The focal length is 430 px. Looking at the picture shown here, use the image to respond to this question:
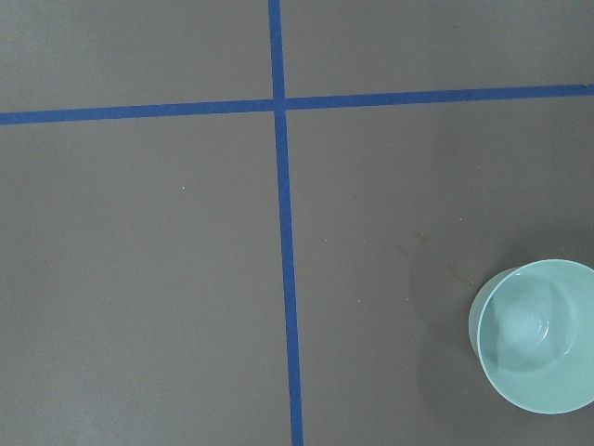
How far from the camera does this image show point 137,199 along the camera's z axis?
37.9cm

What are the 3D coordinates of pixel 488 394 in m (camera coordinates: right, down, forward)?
(0.173, 0.153, 0.389)

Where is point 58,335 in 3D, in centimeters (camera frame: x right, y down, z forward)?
(-21.0, 9.8, 37.8)

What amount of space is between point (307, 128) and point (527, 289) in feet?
0.798

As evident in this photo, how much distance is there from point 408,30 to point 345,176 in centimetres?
14.2

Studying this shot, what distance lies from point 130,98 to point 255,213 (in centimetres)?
14.9

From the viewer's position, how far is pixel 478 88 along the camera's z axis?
388mm

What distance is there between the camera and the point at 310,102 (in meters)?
0.383

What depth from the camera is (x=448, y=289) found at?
387 millimetres

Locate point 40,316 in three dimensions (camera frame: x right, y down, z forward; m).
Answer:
(-0.226, 0.080, 0.378)

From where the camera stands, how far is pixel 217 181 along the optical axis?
0.381 meters

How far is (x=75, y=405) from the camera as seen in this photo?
0.379 meters

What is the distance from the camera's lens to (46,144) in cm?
37.7

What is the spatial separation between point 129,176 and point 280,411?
0.812ft

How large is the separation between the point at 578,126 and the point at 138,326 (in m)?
0.435

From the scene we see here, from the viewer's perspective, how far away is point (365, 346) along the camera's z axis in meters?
0.386

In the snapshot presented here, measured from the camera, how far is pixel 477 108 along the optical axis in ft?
1.271

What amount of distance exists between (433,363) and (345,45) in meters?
0.296
